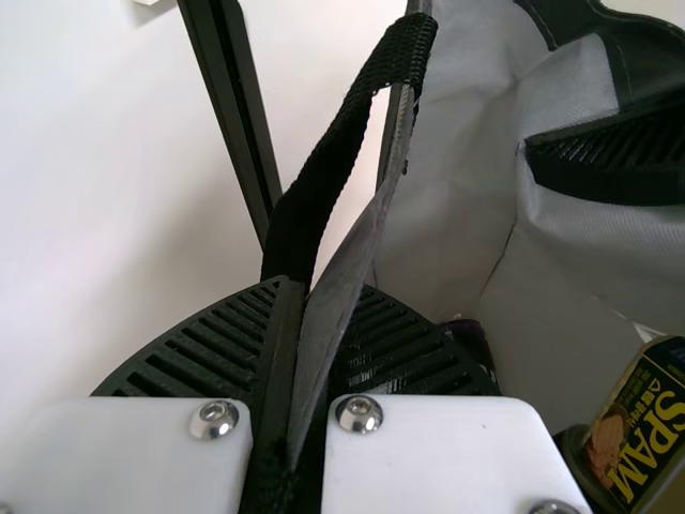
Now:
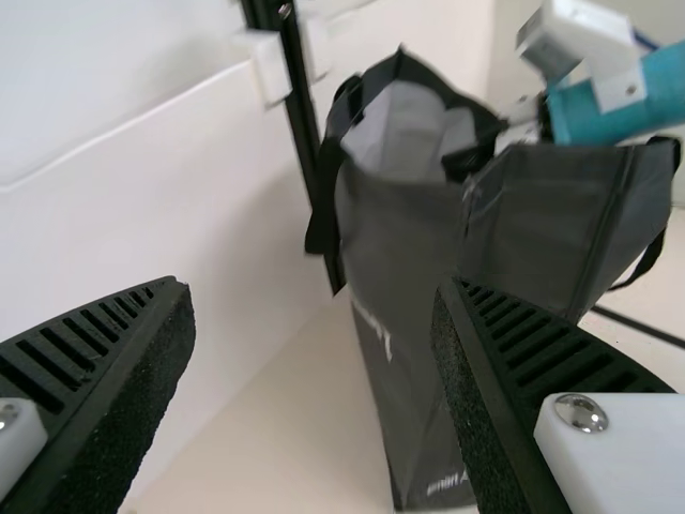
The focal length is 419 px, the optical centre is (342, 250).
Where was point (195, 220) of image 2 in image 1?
out of view
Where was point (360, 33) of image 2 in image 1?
out of view
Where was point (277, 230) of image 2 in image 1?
[194, 253]
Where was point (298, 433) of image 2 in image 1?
out of view
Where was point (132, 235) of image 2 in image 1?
out of view
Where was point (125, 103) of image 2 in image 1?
out of view
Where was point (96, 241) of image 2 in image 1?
out of view
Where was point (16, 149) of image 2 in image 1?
out of view
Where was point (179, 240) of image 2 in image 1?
out of view
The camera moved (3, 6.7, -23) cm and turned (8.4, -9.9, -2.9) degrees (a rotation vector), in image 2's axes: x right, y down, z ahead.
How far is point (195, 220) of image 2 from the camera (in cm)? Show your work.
Same point in image 1: out of view, so can't triangulate
Estimated depth ~ 43.2 cm
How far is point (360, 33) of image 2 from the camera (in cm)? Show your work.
Same point in image 1: out of view, so can't triangulate
Estimated depth ~ 50.5 cm
